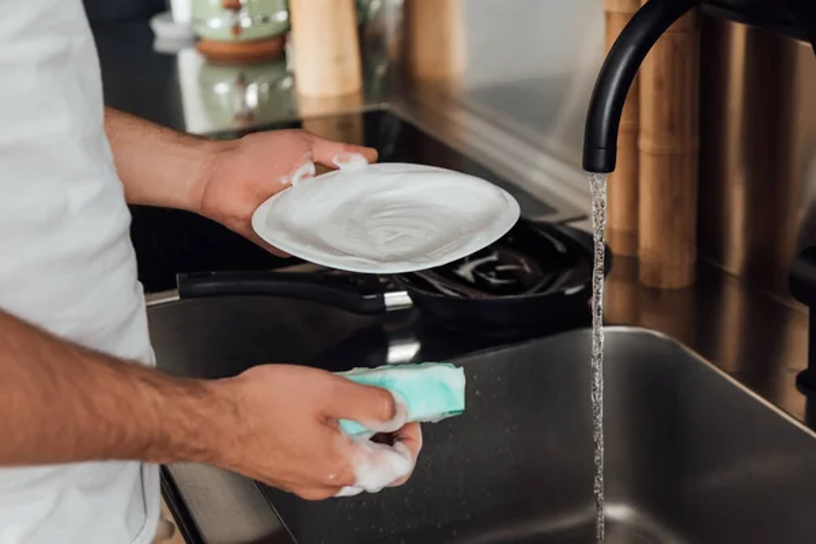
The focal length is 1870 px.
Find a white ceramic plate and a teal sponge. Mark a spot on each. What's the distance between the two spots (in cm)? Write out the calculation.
White ceramic plate: pixel (385, 218), depth ≈ 141.9 cm
Teal sponge: pixel (415, 391), depth ≈ 122.8 cm
Offset in the image plane ≈ 12.1 cm
Depth offset = 141.9 - 122.8 = 19.1 cm
Total distance = √(offset in the image plane² + depth offset²) = √(12.1² + 19.1²) = 22.6 cm
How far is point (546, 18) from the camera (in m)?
1.853
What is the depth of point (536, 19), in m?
1.877
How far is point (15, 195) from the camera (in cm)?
120.0
